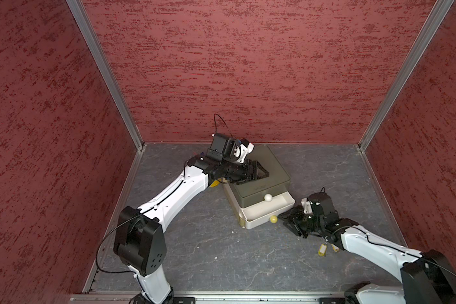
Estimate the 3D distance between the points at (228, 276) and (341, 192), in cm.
60.9
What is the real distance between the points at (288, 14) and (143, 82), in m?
0.630
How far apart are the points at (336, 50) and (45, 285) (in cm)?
123.0
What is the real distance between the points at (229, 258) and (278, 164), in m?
0.394
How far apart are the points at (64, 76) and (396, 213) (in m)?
1.357
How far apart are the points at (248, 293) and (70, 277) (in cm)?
59.5
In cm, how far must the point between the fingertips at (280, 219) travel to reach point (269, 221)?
5.1
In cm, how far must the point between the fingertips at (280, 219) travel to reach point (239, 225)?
17.1
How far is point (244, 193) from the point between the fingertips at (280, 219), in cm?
19.4
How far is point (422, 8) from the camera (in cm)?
78.7
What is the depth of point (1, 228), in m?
0.547
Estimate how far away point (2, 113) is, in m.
0.551
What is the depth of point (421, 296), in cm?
42.2
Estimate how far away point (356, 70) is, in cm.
95.5
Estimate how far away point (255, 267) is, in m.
0.845
